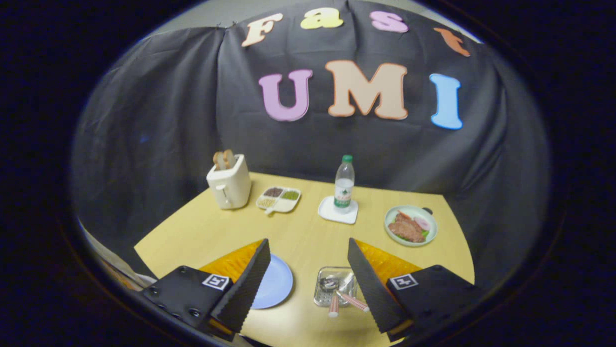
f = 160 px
Prompt: Please determine whether the white toaster @ (229, 184) is closer to the camera than the white divided tray @ (279, 198). Yes or no?
Response: yes

Prompt: which of the yellow worktop @ (310, 232) and the blue plate @ (276, 284) does the camera see from farther away
Reply in plain English.
Response: It would be the yellow worktop.

Prompt: So how far away from us is point (423, 151) in this picture, in centimetres? Reply in plain English.
Response: The depth is 57 cm.

Prompt: Estimate the real-world distance between the small white square coaster @ (330, 213) and the yellow worktop @ (310, 232). Answer in centimetres. Reply in plain English.
Response: Around 11 cm, point to point.

Prompt: which is nearer, the small white square coaster @ (330, 213) or point (282, 192)
Reply in plain English.
Response: Looks like the small white square coaster @ (330, 213).

